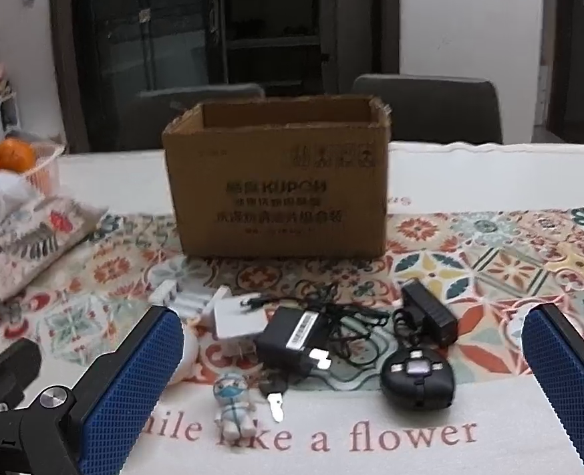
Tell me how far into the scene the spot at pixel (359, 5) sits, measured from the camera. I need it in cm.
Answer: 151.5
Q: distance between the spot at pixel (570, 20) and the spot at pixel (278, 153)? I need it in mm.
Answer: 3647
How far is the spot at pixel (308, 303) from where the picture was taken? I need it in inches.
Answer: 14.4
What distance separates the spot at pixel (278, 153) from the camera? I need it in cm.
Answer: 38.8
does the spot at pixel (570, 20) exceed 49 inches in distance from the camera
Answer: yes
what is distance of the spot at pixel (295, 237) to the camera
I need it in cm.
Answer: 43.4
